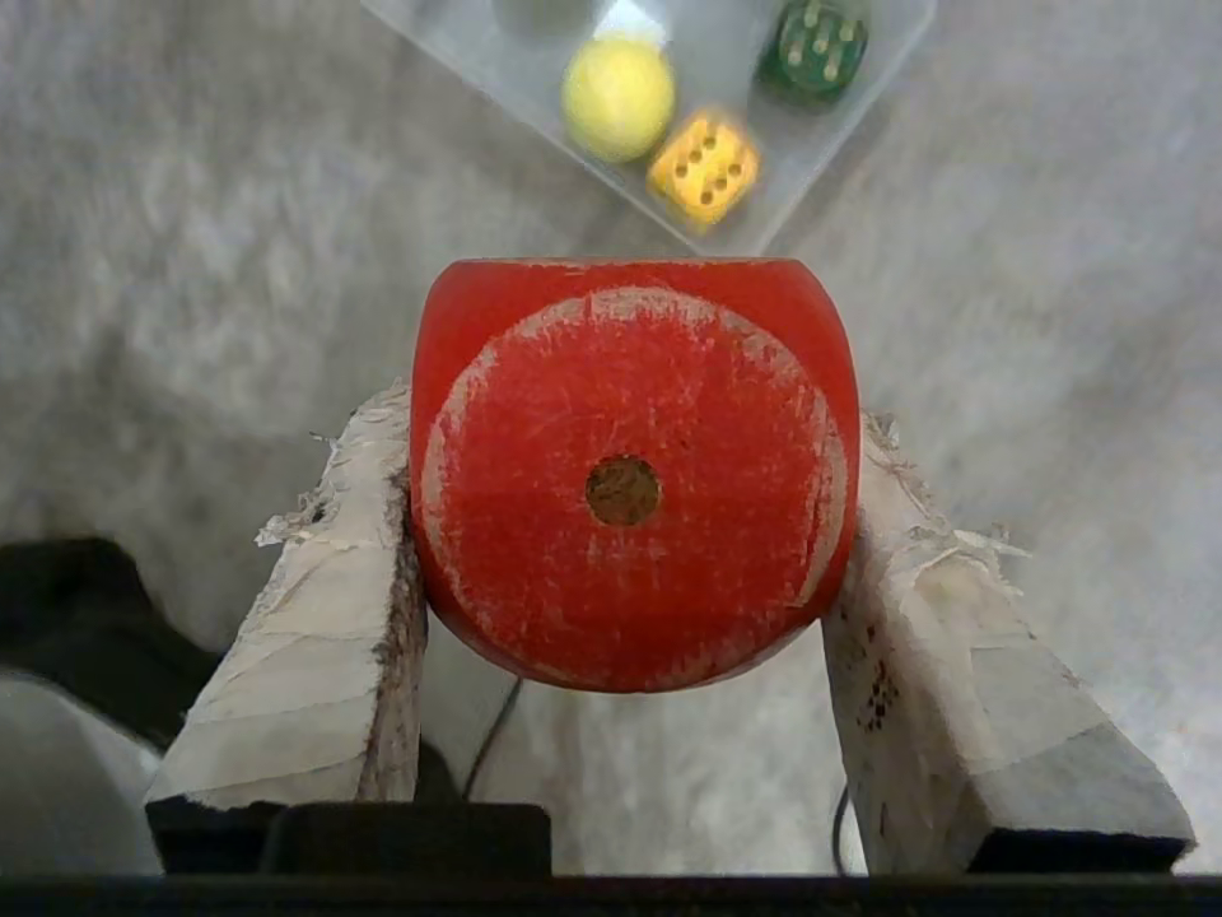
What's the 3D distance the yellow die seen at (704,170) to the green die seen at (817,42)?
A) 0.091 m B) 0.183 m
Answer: A) 0.091 m
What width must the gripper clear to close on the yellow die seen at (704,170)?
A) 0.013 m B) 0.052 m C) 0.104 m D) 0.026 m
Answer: B) 0.052 m
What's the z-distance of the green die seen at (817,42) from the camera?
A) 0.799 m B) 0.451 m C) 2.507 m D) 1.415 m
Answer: B) 0.451 m
